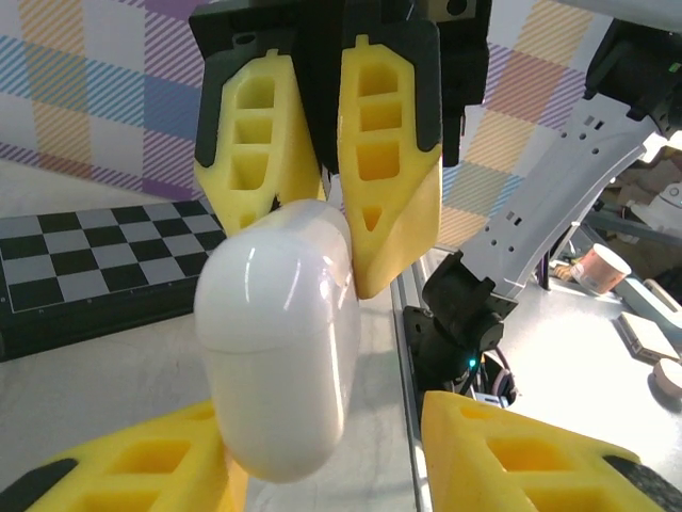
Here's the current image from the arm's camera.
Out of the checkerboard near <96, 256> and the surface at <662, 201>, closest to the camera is the checkerboard near <96, 256>.
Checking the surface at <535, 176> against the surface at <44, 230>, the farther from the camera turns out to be the surface at <44, 230>.
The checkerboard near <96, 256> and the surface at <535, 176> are 0.465 m apart.
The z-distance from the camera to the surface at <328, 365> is 0.064 m.
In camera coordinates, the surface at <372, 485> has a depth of 0.375 m.
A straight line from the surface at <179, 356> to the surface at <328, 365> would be 0.412 m long.
